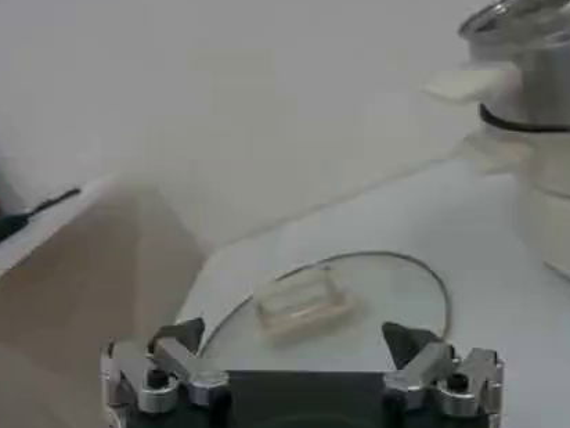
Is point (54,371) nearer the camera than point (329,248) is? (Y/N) N
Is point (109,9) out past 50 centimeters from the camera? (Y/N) Y
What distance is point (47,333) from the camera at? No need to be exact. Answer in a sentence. Relative to the camera, point (47,333) sits at a depth of 97 centimeters.
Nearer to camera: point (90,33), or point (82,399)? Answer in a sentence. Of point (82,399) and point (90,33), the one nearer the lens is point (90,33).
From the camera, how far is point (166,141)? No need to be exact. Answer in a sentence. In this image, the depth of point (166,141) is roughly 78 centimeters.
